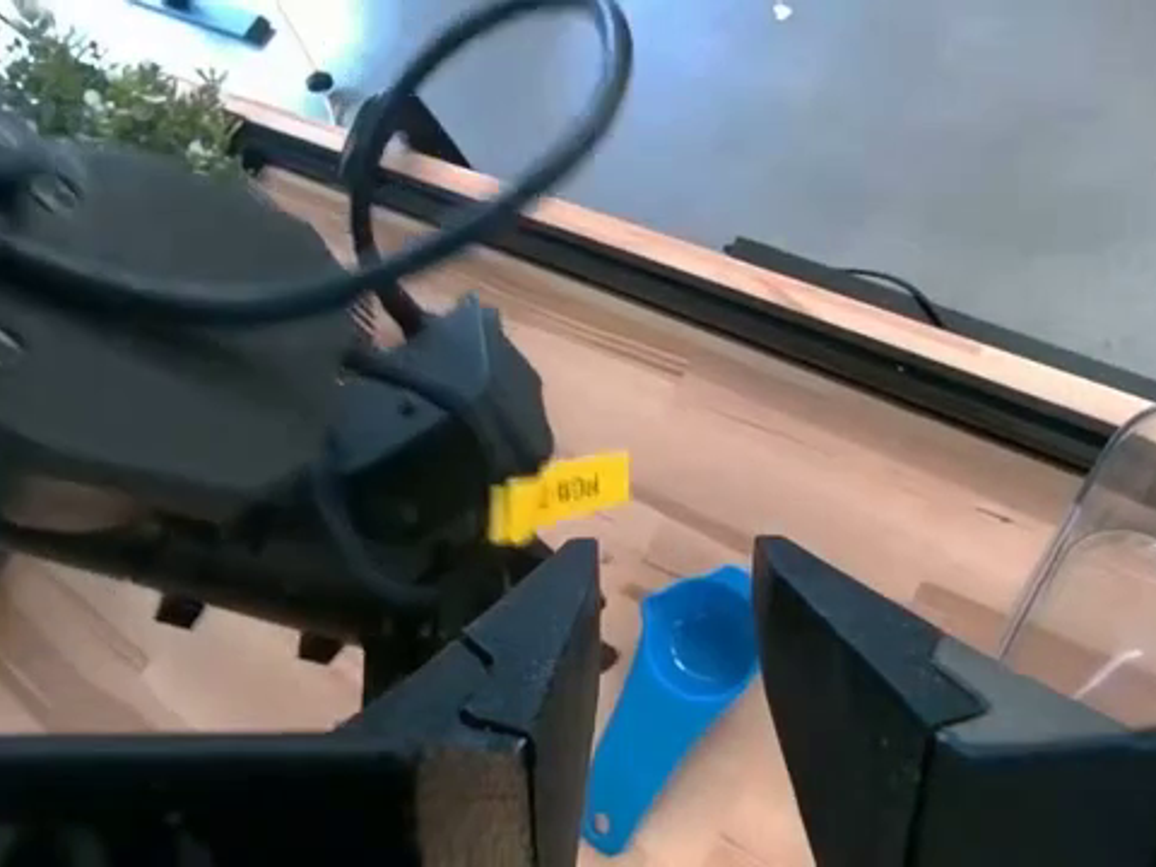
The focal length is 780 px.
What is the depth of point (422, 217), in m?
0.502
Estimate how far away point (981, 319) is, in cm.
124.7
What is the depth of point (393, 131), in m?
0.507
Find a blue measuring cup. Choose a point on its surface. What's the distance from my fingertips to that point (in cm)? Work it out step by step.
Where the fingertips would meet: pixel (685, 569), depth ≈ 10.9 cm
Blue measuring cup: pixel (694, 661), depth ≈ 34.3 cm
Ahead = object depth - fingertip depth = 34.3 - 10.9 = 23.4 cm
Right of the fingertips ≈ 2.7 cm
Down from the fingertips ≈ 8.0 cm
Total distance = √(ahead² + right² + down²) = √(23.4² + 2.7² + 8.0²) = 24.9 cm
